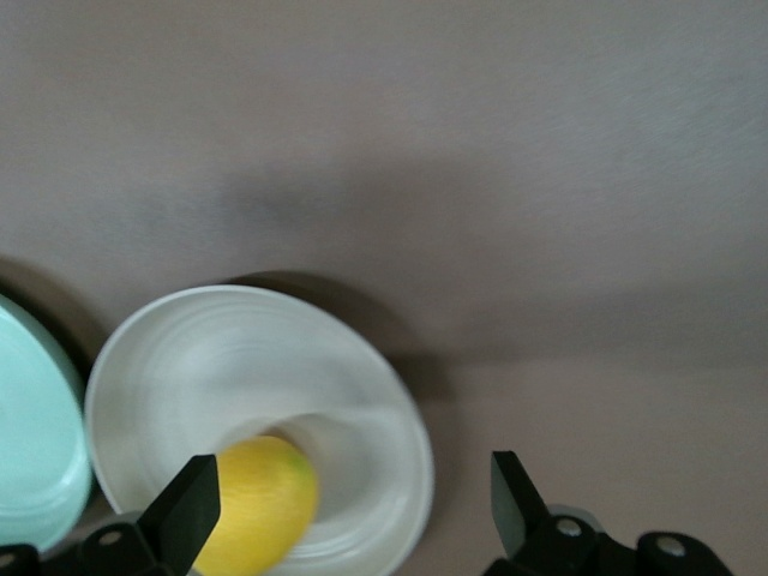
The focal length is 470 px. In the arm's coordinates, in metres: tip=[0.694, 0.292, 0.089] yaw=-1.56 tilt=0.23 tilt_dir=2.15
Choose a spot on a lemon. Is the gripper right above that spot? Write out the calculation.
Lemon: pixel (268, 480)
Spot straight below the gripper: (393, 371)
Error right in the picture ≈ -0.059 m
Error up in the picture ≈ -0.049 m
Picture right, in the arm's axes = (cos(yaw), sin(yaw)) = (cos(-1.56), sin(-1.56)) = (0.011, -1.000)
Picture up, in the arm's axes = (-sin(yaw), cos(yaw)) = (1.000, 0.011)
Move = error right × picture right + error up × picture up = -0.059 × (0.011, -1.000) + (-0.049) × (1.000, 0.011) = (-0.050, 0.058) m
New position = tip + move = (0.694, 0.292) + (-0.050, 0.058) = (0.644, 0.350) m
Length of the move = √((-0.050)² + 0.058²) = 0.077 m
Lined up (within 0.02 m)? 0.077 ≥ 0.02, so no
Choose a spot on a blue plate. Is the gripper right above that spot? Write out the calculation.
Blue plate: pixel (43, 447)
Spot straight below the gripper: (393, 371)
Error right in the picture ≈ -0.231 m
Error up in the picture ≈ -0.071 m
Picture right, in the arm's axes = (cos(yaw), sin(yaw)) = (cos(-1.56), sin(-1.56)) = (0.011, -1.000)
Picture up, in the arm's axes = (-sin(yaw), cos(yaw)) = (1.000, 0.011)
Move = error right × picture right + error up × picture up = -0.231 × (0.011, -1.000) + (-0.071) × (1.000, 0.011) = (-0.074, 0.230) m
New position = tip + move = (0.694, 0.292) + (-0.074, 0.230) = (0.620, 0.522) m
Length of the move = √((-0.074)² + 0.230²) = 0.242 m
Lined up (within 0.02 m)? 0.242 ≥ 0.02, so no
